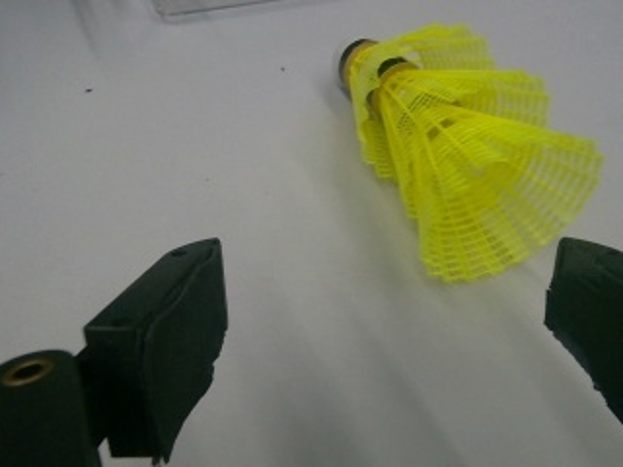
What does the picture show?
A stack of nested yellow shuttlecocks lies on a plain white surface, with dark gripper fingers at the lower left and right edges.
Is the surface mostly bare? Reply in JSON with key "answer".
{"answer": "yes"}
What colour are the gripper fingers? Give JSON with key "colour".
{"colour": "black"}
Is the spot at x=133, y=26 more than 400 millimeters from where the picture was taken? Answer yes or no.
no
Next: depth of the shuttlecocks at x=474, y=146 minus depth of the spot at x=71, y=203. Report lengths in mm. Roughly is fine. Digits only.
-37
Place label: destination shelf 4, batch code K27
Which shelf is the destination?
Shelf 4
